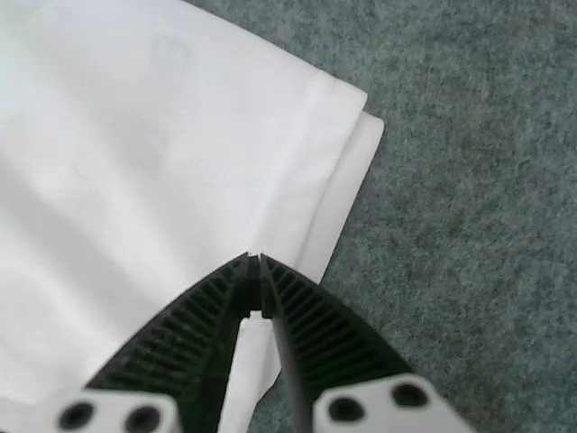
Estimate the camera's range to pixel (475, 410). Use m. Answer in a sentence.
The camera sees pixel (475, 410) at a depth of 0.162 m.
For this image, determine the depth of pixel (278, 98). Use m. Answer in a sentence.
The distance between the lens and pixel (278, 98) is 0.142 m.
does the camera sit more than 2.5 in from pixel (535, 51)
Yes.
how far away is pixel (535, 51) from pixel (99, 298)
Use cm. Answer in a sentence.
The vector from pixel (99, 298) to pixel (535, 51) has a length of 18.1 cm.
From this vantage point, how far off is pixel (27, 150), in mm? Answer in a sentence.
Pixel (27, 150) is at a depth of 127 mm.
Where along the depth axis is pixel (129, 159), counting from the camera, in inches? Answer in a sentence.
The depth of pixel (129, 159) is 5.3 in.
